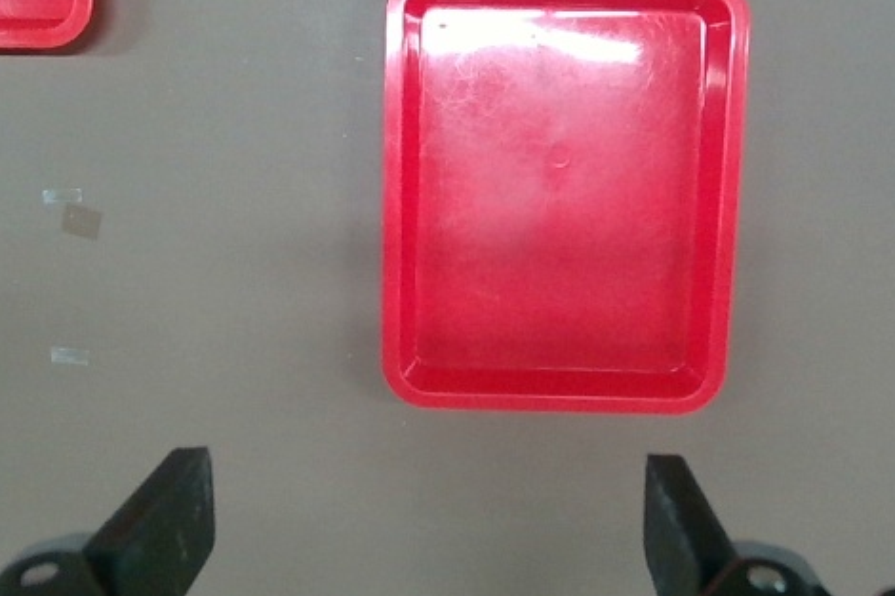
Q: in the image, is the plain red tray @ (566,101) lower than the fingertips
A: no
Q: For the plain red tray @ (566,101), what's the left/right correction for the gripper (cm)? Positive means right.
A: 7.7
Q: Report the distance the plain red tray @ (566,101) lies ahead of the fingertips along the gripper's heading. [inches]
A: 16.3
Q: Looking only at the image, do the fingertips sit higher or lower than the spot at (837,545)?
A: higher
